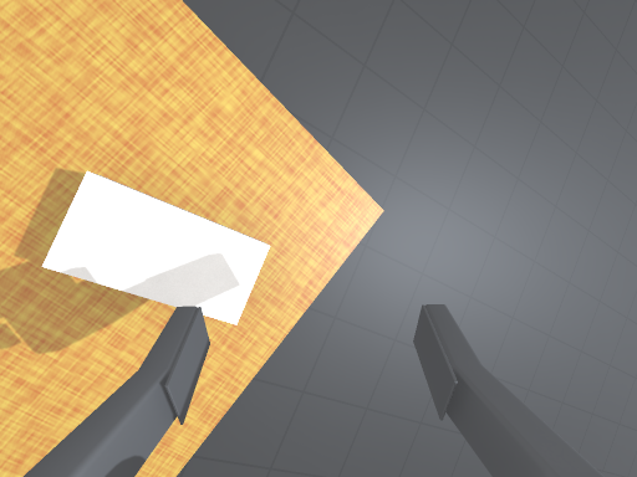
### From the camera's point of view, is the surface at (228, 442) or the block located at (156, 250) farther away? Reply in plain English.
Given the block located at (156, 250) and the surface at (228, 442), the farther one from the lens is the surface at (228, 442).

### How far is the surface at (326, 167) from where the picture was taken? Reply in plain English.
The surface at (326, 167) lies at roughly 222 mm from the camera.

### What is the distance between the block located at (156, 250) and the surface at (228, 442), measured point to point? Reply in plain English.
The distance from the block located at (156, 250) to the surface at (228, 442) is 143 mm.

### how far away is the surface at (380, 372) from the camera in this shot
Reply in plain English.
From the viewpoint of this photo, the surface at (380, 372) is 253 mm away.

